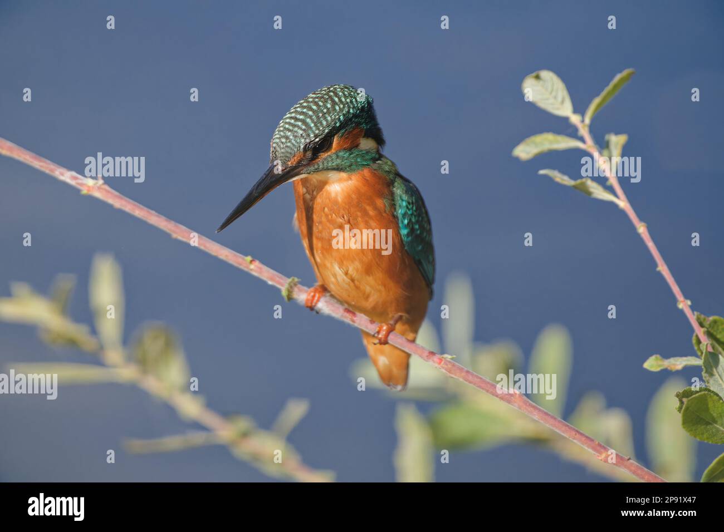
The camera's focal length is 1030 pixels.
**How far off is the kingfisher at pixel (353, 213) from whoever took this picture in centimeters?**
About 43.0 cm.

